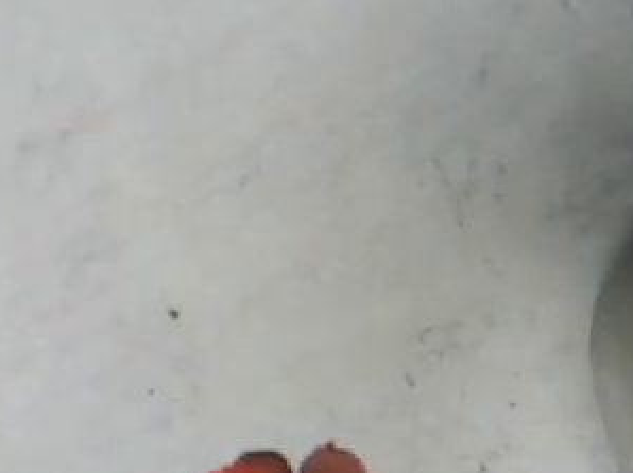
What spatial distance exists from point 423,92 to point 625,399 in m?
0.064

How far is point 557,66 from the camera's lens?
175mm

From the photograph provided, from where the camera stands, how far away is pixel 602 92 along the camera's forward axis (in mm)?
176

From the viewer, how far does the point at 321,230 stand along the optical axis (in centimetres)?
17.7

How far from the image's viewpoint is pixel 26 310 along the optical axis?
0.175m

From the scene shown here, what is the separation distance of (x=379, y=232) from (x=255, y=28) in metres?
0.040

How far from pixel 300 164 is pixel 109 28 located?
3.8cm

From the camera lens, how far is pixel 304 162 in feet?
0.572

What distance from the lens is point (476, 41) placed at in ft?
0.567

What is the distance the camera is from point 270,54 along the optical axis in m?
0.171

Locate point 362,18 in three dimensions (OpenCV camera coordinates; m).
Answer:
(0.007, -0.035, 0.171)

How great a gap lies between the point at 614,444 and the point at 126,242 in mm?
93

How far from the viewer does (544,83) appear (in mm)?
175

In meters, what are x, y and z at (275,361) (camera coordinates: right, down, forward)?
(-0.007, 0.022, 0.180)

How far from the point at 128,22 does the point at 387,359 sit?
0.072 meters

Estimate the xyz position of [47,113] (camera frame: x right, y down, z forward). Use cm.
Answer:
(-4.4, -2.0, 16.9)

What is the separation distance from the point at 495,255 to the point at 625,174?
2.5cm

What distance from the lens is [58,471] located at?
18.1cm
